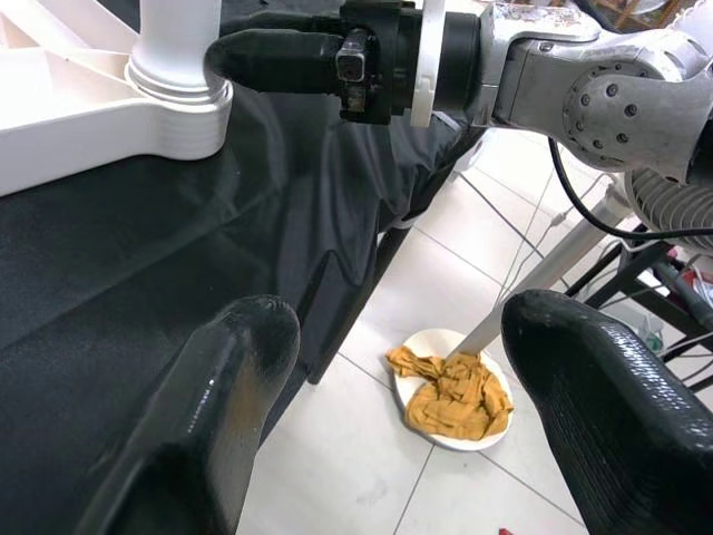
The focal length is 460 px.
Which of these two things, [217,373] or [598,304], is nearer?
[217,373]

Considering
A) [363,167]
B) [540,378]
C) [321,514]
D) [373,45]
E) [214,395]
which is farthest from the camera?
[321,514]

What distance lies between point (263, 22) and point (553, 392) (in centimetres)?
20.5

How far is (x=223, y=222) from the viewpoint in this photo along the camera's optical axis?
0.721ft

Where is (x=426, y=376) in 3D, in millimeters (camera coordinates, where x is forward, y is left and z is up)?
(919, -133, -221)

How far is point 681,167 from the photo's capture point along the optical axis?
18.5 centimetres

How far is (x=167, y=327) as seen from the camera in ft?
0.580

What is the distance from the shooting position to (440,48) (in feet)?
0.661

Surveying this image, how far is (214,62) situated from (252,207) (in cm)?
6.9

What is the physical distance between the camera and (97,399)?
0.495ft

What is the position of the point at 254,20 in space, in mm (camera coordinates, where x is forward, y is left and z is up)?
(212, 49, 115)

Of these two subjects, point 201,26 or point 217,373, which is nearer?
point 217,373

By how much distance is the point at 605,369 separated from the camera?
67mm

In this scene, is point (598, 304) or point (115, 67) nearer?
point (115, 67)

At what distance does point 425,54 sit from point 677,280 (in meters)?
0.803

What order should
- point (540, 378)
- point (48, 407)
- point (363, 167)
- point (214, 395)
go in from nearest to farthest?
1. point (214, 395)
2. point (540, 378)
3. point (48, 407)
4. point (363, 167)

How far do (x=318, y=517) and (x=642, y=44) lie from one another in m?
0.807

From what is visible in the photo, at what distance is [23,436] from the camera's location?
0.450ft

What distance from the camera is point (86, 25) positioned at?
0.234 m

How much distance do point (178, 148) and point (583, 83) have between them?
18.9 centimetres

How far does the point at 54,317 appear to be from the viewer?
0.529 feet

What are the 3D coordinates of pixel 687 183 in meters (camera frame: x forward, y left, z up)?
(0.192, -0.139, 0.035)
